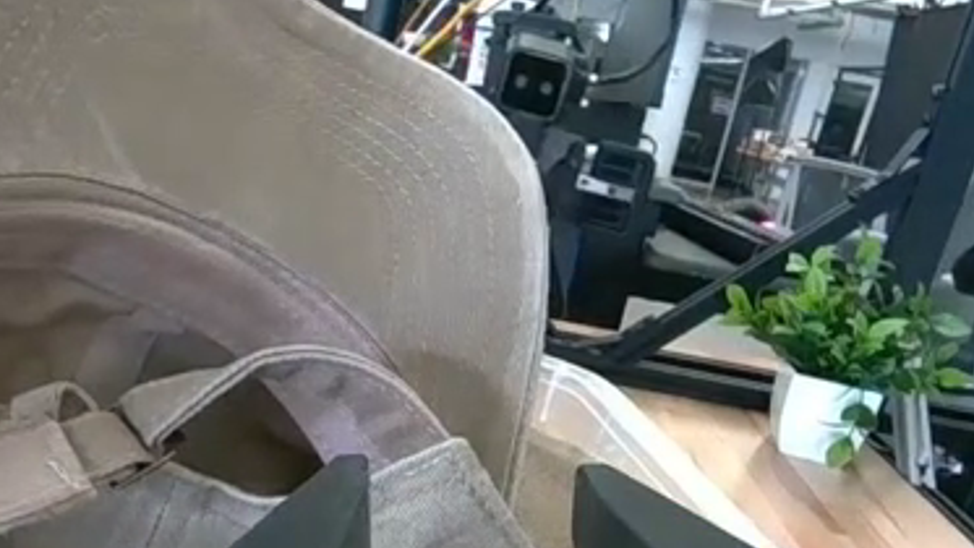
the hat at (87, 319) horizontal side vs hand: left
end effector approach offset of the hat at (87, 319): 3.4 inches
